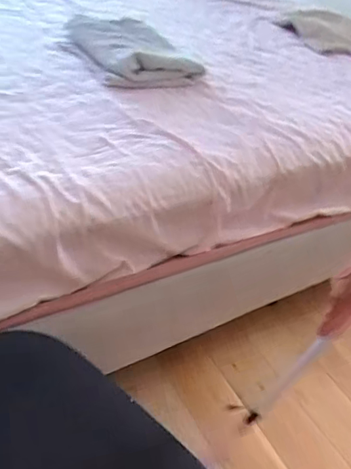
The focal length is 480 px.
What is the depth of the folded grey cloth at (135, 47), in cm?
115.5
